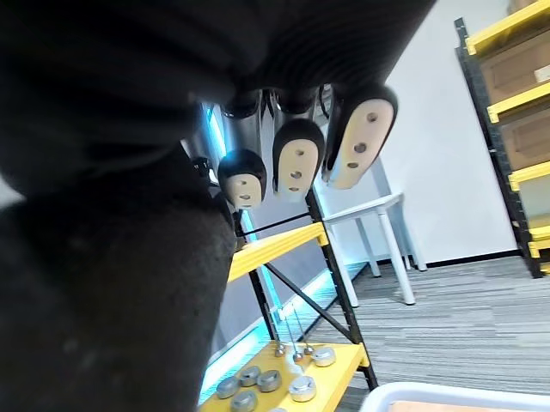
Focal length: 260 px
(1) Guess how far the spot at pixel (430, 162) is from the lens.
1. 1058 millimetres
2. 3331 millimetres
3. 596 millimetres
4. 1877 millimetres
Solution: 4. 1877 millimetres
(2) Quick sanity check: the spot at pixel (484, 154) more than 1000 millimetres out from the camera?
1. Yes
2. No
Solution: 1. Yes
(3) Give me the depth of the spot at pixel (210, 237).
1. 89 millimetres
2. 44 millimetres
Solution: 1. 89 millimetres
(4) Estimate the distance between the camera and the spot at pixel (248, 369).
1. 969 millimetres
2. 460 millimetres
Solution: 1. 969 millimetres
(5) Estimate the camera's range to the spot at pixel (209, 227).
1. 88 millimetres
2. 48 millimetres
3. 164 millimetres
4. 26 millimetres
Solution: 1. 88 millimetres
(6) How far away does the spot at pixel (334, 184) sit from the point where this was shot?
1. 361 millimetres
2. 107 millimetres
3. 196 millimetres
4. 665 millimetres
Solution: 2. 107 millimetres
(7) Say the depth of the spot at pixel (541, 230).
1. 2552 millimetres
2. 1380 millimetres
Solution: 2. 1380 millimetres
